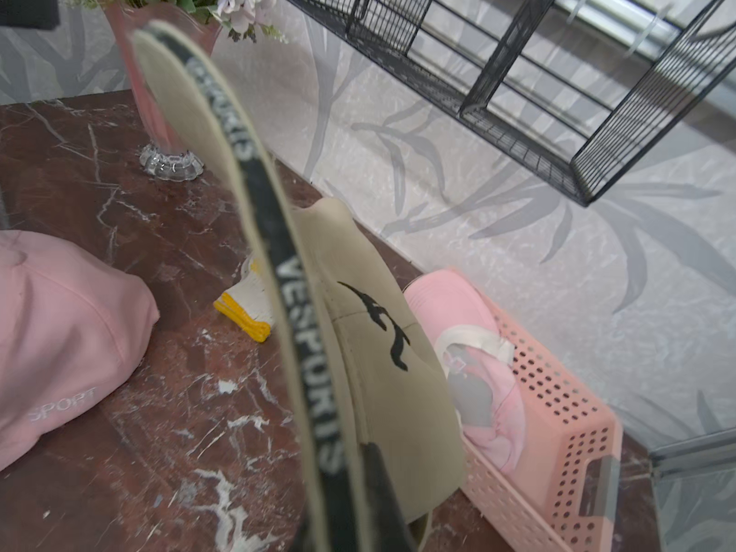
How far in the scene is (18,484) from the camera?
9.14 inches

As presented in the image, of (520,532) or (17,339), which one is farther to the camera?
(520,532)

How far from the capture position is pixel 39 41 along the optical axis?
19.09 inches

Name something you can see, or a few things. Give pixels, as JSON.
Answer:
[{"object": "black lettered sweatband", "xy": [300, 306]}]

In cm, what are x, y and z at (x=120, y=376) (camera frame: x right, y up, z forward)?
(-23.5, -8.9, 27.9)

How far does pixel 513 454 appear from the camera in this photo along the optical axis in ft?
1.325

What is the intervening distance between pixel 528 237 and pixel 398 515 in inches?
20.60

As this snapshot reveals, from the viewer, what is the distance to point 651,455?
0.572m

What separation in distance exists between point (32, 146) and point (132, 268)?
0.256 m

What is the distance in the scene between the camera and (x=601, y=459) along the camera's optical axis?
39.5cm

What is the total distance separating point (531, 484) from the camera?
0.409 m

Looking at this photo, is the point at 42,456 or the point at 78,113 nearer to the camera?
the point at 42,456

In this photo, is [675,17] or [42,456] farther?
[675,17]

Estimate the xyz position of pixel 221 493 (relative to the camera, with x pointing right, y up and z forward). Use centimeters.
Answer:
(-13.8, -19.1, 28.2)

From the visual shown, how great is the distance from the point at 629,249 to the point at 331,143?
50.0 cm

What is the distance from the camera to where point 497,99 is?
43.7cm

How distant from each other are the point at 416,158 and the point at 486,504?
46.7 centimetres

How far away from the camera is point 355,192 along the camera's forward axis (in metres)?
0.620
